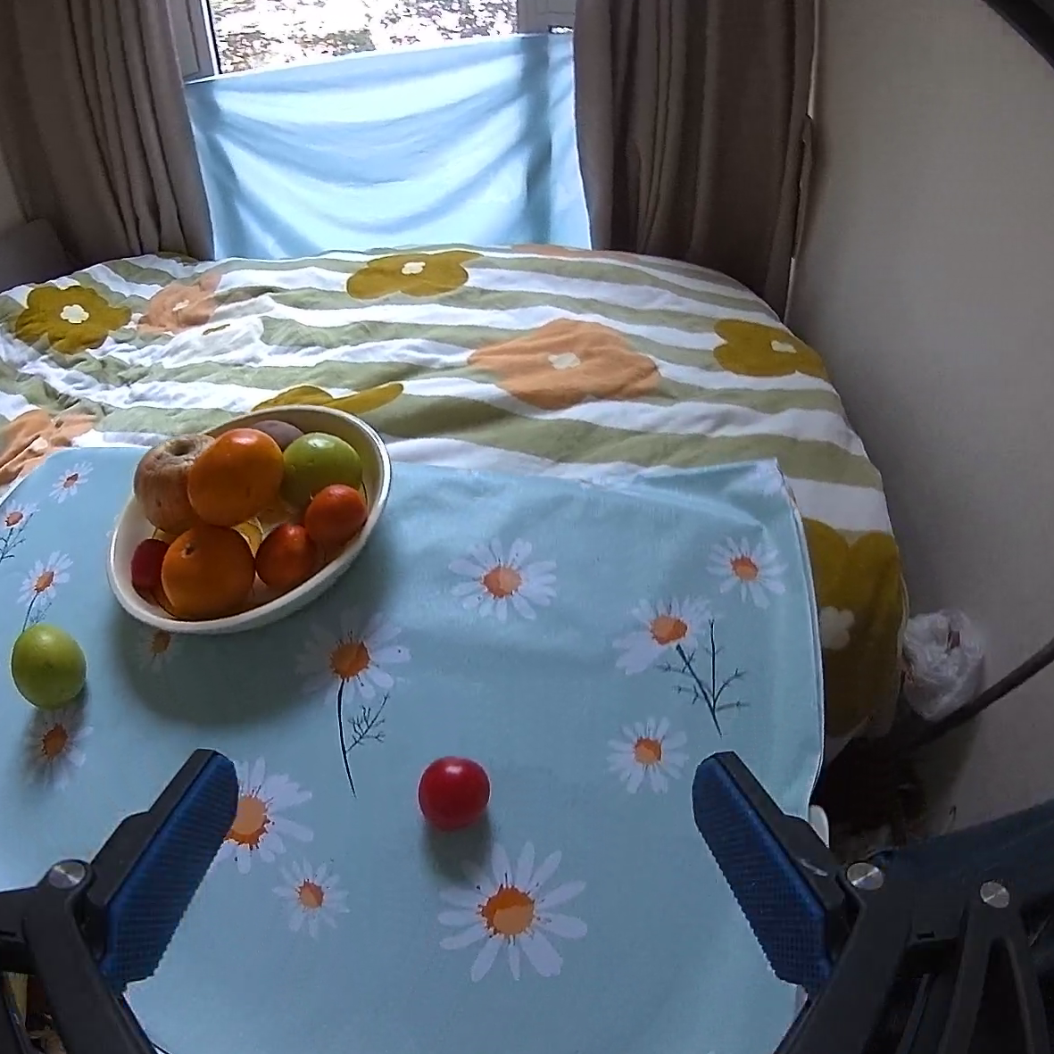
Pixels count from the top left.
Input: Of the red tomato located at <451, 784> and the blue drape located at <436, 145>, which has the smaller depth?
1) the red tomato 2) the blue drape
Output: 1
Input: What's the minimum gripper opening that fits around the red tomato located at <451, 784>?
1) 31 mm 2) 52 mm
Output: 1
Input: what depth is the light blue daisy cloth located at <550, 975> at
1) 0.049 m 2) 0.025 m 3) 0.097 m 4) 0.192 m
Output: 4
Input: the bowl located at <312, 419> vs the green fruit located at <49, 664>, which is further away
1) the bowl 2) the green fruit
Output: 1
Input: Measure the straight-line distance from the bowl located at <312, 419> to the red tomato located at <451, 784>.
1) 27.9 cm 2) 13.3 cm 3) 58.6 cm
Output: 1
